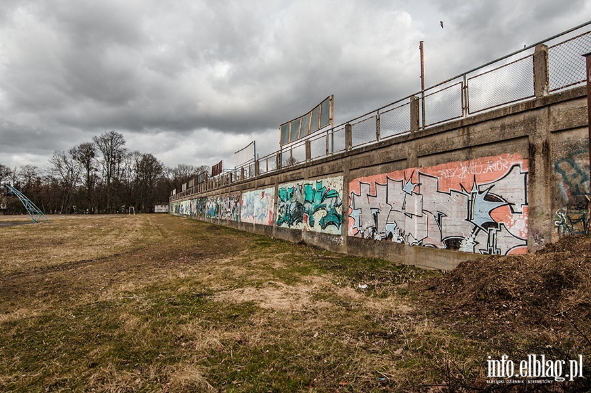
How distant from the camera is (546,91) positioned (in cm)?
673

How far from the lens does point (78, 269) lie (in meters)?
9.88

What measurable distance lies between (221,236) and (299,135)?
8.68 meters

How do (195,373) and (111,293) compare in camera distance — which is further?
(111,293)

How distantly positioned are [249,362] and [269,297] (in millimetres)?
2801

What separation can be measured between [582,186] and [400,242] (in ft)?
16.3

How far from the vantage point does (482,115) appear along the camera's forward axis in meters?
7.85

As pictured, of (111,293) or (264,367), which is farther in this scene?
(111,293)

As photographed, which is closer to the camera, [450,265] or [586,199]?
[586,199]

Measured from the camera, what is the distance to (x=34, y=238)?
1839 centimetres

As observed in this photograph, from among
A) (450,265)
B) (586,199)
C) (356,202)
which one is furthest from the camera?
(356,202)

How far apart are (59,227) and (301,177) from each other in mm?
24196

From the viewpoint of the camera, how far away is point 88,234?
20.9m

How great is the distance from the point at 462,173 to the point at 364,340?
5931 millimetres

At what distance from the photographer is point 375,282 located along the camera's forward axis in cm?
777

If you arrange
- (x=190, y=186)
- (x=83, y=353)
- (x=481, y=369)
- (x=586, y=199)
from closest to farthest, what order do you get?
1. (x=481, y=369)
2. (x=83, y=353)
3. (x=586, y=199)
4. (x=190, y=186)

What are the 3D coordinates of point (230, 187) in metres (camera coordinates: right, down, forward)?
(-6.50, -0.89, 30.47)

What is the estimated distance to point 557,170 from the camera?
21.2 feet

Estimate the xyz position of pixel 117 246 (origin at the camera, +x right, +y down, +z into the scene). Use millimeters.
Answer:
(-9042, 2524, 15422)

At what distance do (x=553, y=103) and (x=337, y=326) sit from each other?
260 inches

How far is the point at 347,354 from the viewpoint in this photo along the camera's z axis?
4043 mm

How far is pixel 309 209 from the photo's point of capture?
51.1 ft

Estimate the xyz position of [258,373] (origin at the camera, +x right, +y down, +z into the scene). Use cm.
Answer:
(-45, 213, 364)
